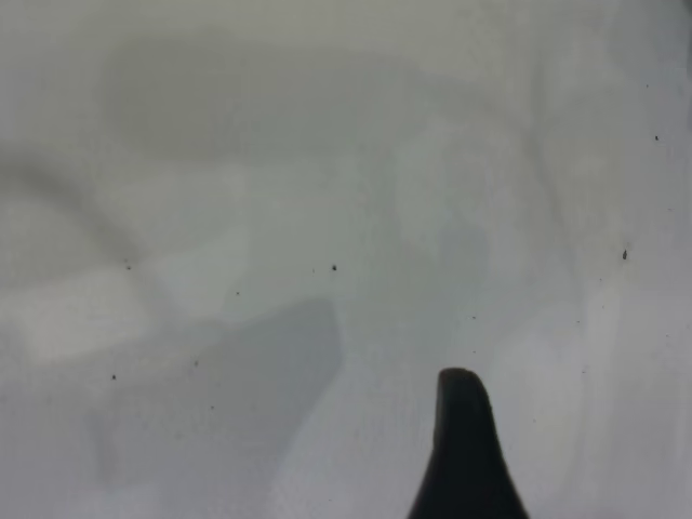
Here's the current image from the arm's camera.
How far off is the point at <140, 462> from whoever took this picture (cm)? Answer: 15.2
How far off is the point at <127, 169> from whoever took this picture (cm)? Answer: 14.6
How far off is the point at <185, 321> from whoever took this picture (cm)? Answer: 15.7
